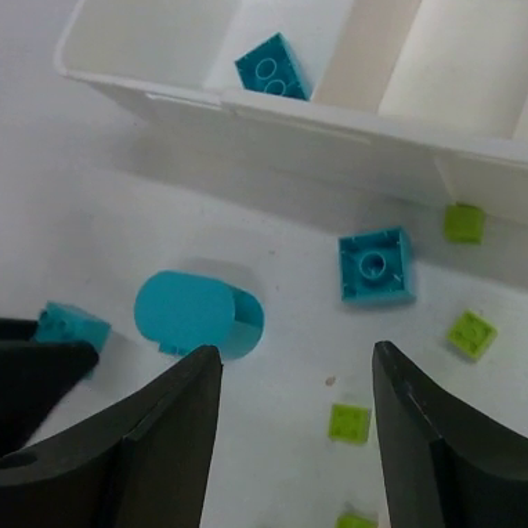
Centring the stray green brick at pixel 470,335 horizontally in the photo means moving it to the left.
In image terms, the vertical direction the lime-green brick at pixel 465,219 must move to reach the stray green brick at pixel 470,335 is down.
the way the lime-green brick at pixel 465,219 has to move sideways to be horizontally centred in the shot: left.
